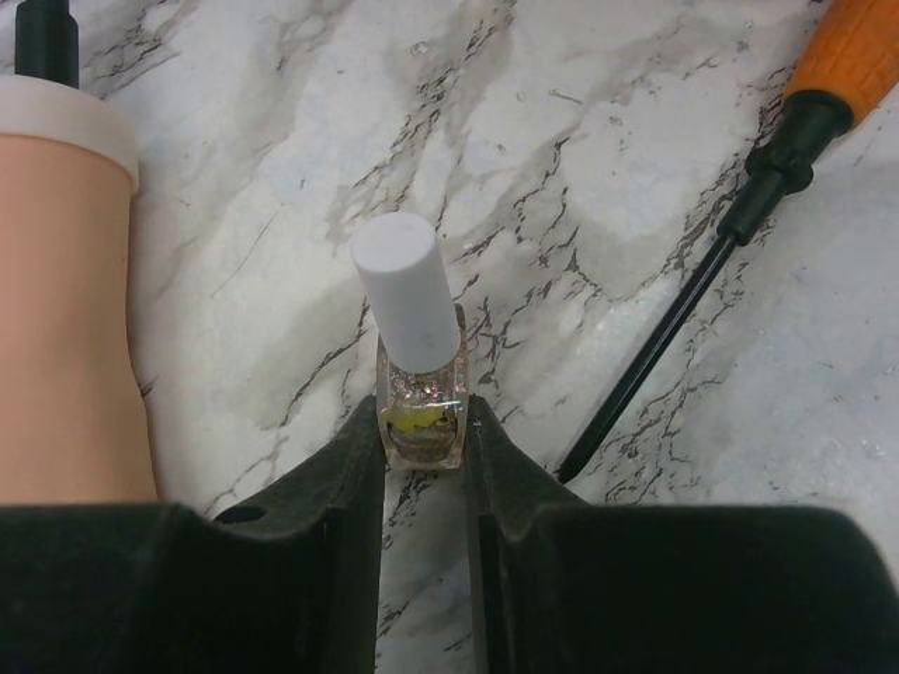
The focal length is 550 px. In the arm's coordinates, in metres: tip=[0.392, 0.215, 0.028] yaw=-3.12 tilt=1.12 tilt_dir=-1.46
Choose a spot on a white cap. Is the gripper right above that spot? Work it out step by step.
White cap: at (395, 252)
Where the gripper would land: (430, 413)
Offset right in the picture: about 0.006 m (measured in the arm's xy plane; from this camera angle, the point appears left of the landing spot)
Offset up in the picture: about 0.021 m
Picture right, in the arm's axes = (cos(yaw), sin(yaw)) = (cos(-3.12), sin(-3.12)) = (-1.000, -0.022)
Picture up, in the arm's axes = (-sin(yaw), cos(yaw)) = (0.022, -1.000)
Move = offset right * picture right + offset up * picture up = 0.006 * (-1.000, -0.022) + 0.021 * (0.022, -1.000) = (-0.006, -0.021) m
Target = tip + move = (0.392, 0.215) + (-0.006, -0.021) = (0.386, 0.194) m
Distance to move = sqrt((-0.006)^2 + (-0.021)^2) = 0.022 m
Lined up (within 0.02 m)? 0.022 >= 0.02, so no
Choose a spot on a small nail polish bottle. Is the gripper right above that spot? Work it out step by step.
Small nail polish bottle: at (423, 350)
Where the gripper would land: (430, 413)
Offset right in the picture: about 0.007 m
Offset up in the picture: about 0.008 m
Picture right, in the arm's axes = (cos(yaw), sin(yaw)) = (cos(-3.12), sin(-3.12)) = (-1.000, -0.022)
Picture up, in the arm's axes = (-sin(yaw), cos(yaw)) = (0.022, -1.000)
Move = offset right * picture right + offset up * picture up = 0.007 * (-1.000, -0.022) + 0.008 * (0.022, -1.000) = (-0.007, -0.008) m
Target = tip + move = (0.392, 0.215) + (-0.007, -0.008) = (0.385, 0.207) m
Distance to move = sqrt((-0.007)^2 + (-0.008)^2) = 0.011 m
Lined up (within 0.02 m)? 0.011 < 0.02, so yes
